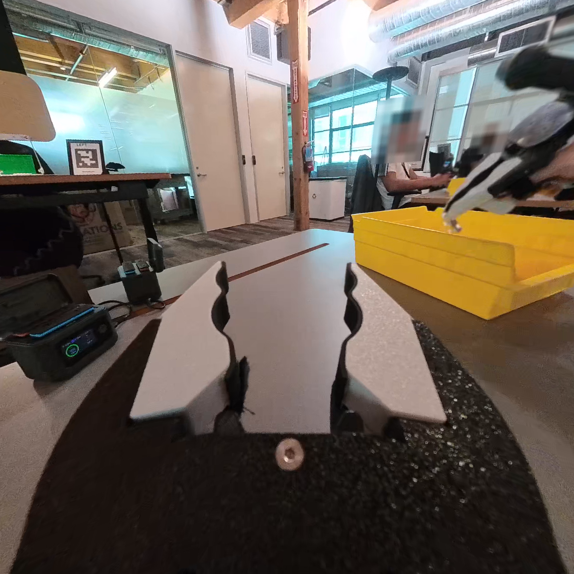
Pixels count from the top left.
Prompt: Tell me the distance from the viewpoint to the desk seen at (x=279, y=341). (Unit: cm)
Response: I'd say 28.7 cm.

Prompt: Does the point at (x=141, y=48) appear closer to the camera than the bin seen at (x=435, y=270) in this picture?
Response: No

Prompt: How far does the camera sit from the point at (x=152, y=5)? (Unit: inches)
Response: The depth is 113.3 in.

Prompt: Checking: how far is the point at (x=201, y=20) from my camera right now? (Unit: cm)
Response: Depth: 328.1 cm.

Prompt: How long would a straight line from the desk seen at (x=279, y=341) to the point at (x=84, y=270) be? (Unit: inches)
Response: Close to 123.4 in.

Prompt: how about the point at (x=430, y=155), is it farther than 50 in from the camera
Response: Yes

